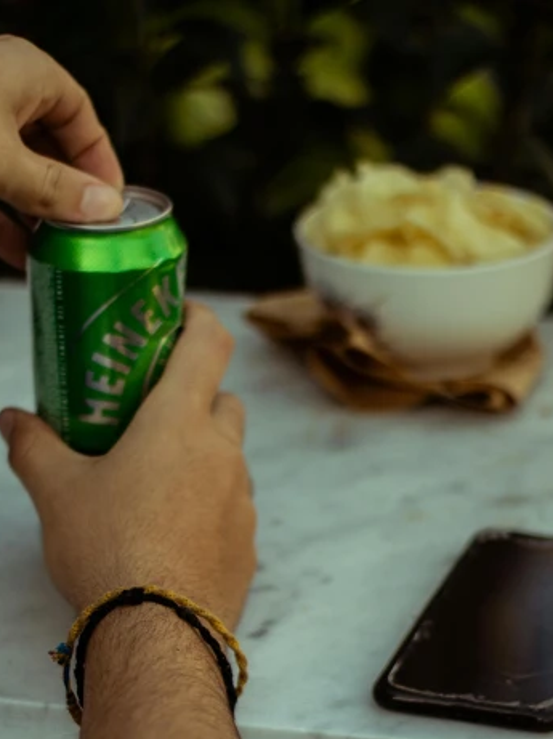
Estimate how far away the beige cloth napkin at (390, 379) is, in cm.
154.6
